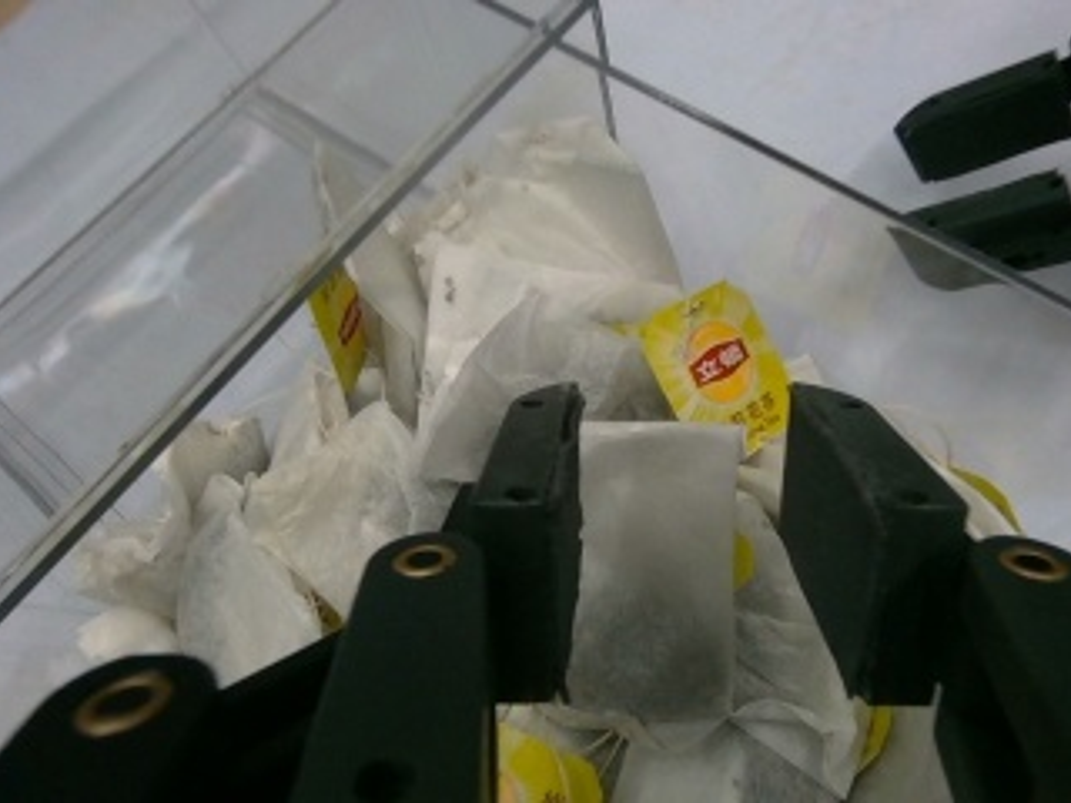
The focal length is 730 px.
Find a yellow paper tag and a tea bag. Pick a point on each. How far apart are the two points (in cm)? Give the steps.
Yellow paper tag: at (717, 366), depth ≈ 14.0 cm
Tea bag: at (654, 617), depth ≈ 11.5 cm
Difference across the image ≈ 4.3 cm
Depth difference = 14.0 − 11.5 = 2.5 cm
Distance = √(difference across the image² + depth difference²) = √(4.3² + 2.5²) = 5.0 cm
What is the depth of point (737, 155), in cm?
23.8
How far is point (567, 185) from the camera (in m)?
0.142
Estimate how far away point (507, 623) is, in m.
0.071
